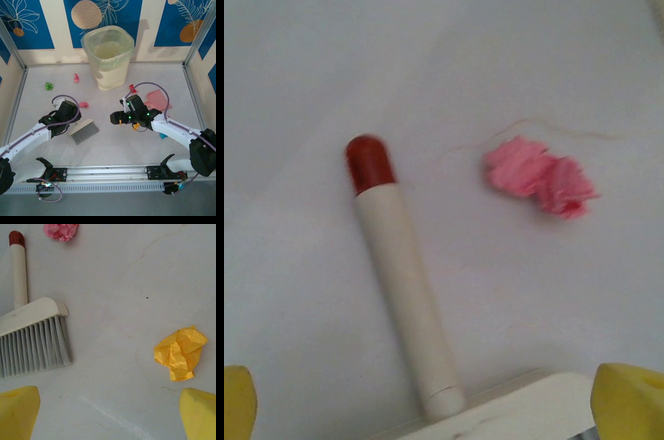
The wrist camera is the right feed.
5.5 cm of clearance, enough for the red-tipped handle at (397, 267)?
yes
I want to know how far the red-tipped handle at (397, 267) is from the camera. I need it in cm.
20.3 cm
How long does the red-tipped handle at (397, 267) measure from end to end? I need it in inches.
5.7 in
